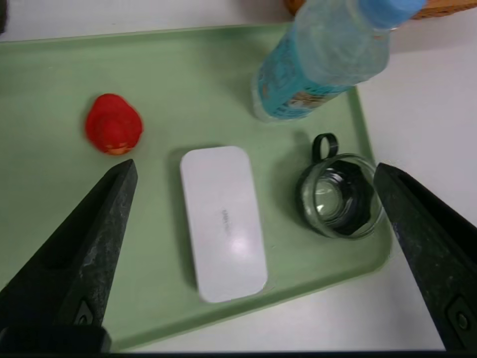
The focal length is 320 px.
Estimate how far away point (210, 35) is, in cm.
31.3
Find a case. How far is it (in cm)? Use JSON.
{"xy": [223, 223], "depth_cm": 26.7}
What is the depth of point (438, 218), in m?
0.094
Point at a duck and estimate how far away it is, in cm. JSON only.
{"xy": [113, 125], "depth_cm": 24.4}
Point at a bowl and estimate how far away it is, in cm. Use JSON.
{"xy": [340, 196], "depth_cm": 32.7}
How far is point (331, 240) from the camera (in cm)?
32.5
